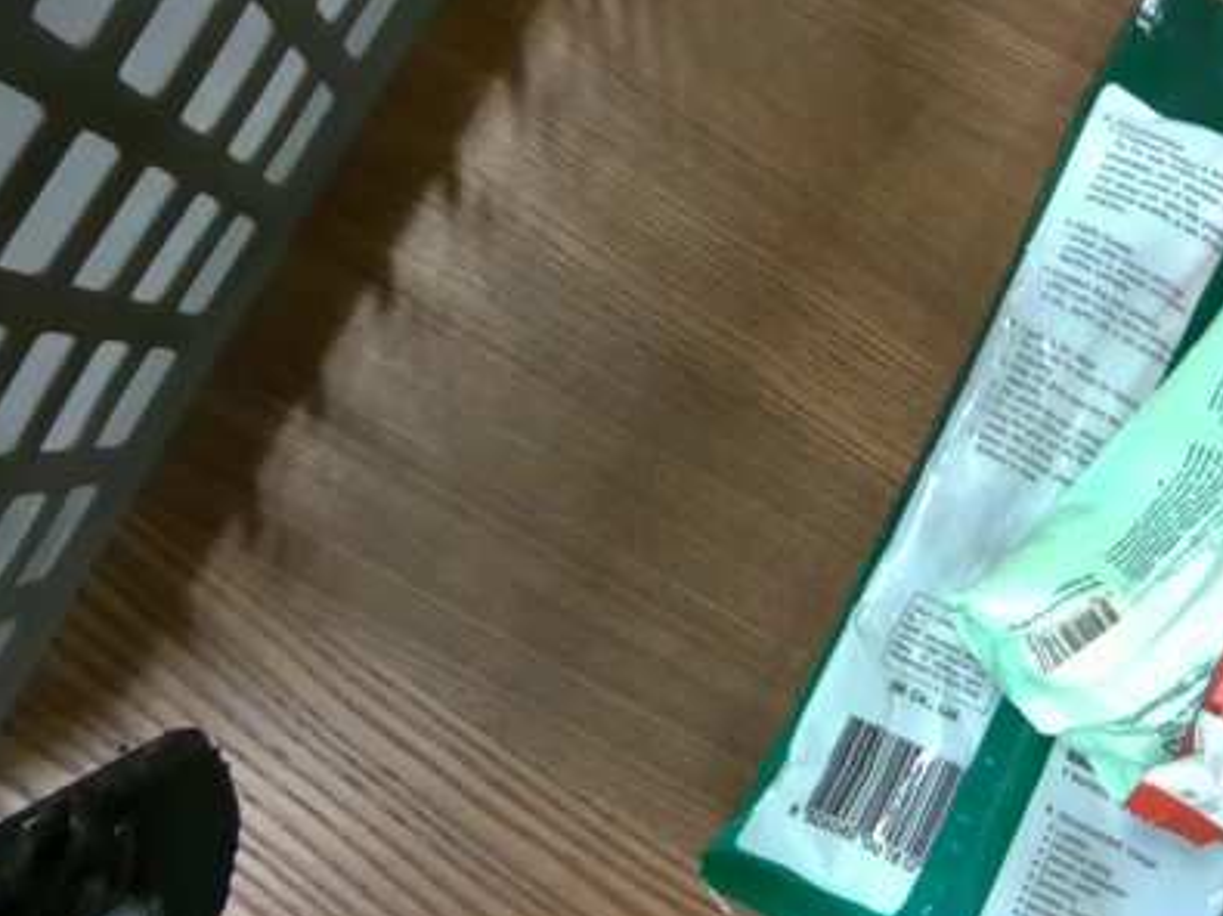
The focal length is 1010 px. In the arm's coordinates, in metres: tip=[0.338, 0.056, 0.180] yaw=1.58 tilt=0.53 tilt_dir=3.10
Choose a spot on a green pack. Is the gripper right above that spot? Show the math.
Green pack: pixel (927, 846)
Spot straight below the gripper: (736, 598)
Gap right in the image ≈ 0.052 m
Gap up in the image ≈ -0.064 m
Image right, in the arm's axes = (cos(yaw), sin(yaw)) = (cos(1.58), sin(1.58)) = (-0.009, 1.000)
Image up, in the arm's axes = (-sin(yaw), cos(yaw)) = (-1.000, -0.009)
Move = gap right × image right + gap up × image up = 0.052 × (-0.009, 1.000) + (-0.064) × (-1.000, -0.009) = (0.064, 0.053) m
Goal = tip + move = (0.338, 0.056) + (0.064, 0.053) = (0.402, 0.109) m
Length of the move = √(0.064² + 0.053²) = 0.083 m
Lined up (within 0.02 m)? 0.083 ≥ 0.02, so no
